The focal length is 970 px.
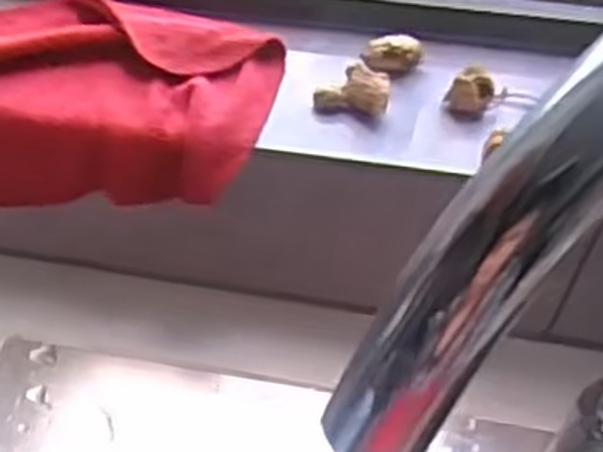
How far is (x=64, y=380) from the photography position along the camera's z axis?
0.515 meters

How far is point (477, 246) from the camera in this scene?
20.0 cm

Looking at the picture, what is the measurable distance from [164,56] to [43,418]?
20.3 cm

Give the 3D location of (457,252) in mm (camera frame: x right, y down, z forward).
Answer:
(29, 5, 200)

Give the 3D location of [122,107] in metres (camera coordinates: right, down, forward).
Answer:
(-0.093, -0.062, 0.502)

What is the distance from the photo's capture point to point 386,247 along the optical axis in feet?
1.845

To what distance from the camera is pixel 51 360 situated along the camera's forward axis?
52.3 centimetres

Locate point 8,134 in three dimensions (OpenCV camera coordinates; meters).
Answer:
(-0.156, -0.050, 0.503)

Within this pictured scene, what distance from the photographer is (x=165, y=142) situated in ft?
1.617

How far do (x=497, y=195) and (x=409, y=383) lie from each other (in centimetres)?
4.3

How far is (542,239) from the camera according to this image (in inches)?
7.79

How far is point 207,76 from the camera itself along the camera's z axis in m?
0.518

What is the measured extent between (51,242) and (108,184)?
0.087 meters

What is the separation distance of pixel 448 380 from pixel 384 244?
1.163 feet

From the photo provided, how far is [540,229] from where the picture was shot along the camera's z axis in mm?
198

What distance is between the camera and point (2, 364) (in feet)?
1.685

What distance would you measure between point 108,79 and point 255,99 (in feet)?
0.260
